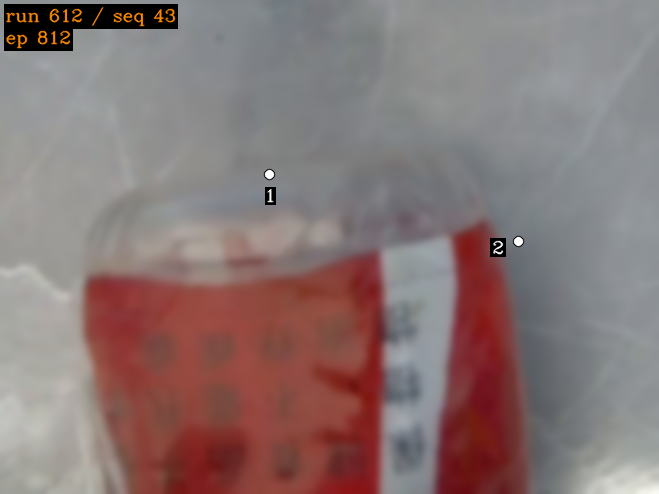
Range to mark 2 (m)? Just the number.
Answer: 0.110
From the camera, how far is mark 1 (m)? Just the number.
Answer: 0.117
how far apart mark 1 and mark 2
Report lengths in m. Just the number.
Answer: 0.052
